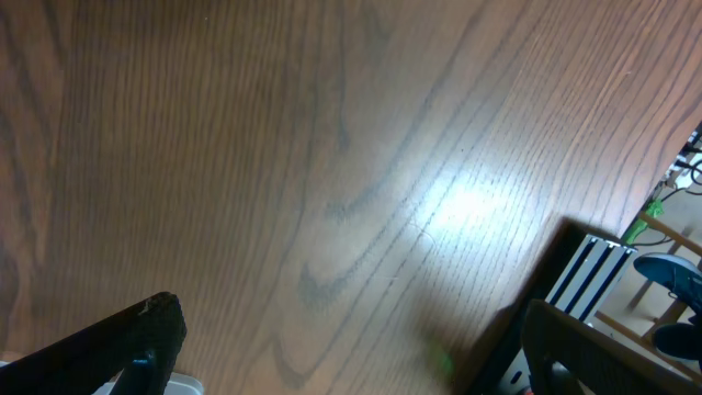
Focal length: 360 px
Between the point at (584,277) and the point at (235,90), the one that lies farther from the camera is the point at (584,277).
Of the point at (438,131) and the point at (410,298), the more remote from the camera is the point at (410,298).
The image puts the point at (289,346) at a depth of 31.4 cm.
From the lens, the point at (653,183) is about 30.5 cm away.
From where the picture was taken, the point at (235,213) is about 26.2 cm away.
